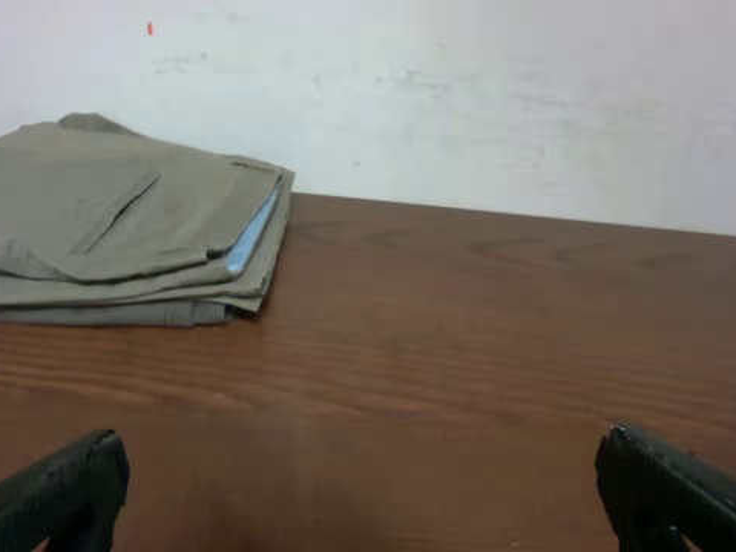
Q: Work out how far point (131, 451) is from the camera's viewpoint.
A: 0.275 m
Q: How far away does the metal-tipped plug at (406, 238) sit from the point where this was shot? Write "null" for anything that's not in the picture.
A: null
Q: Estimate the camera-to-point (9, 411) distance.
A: 0.287 m
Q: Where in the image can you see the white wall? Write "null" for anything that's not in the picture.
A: (485, 92)
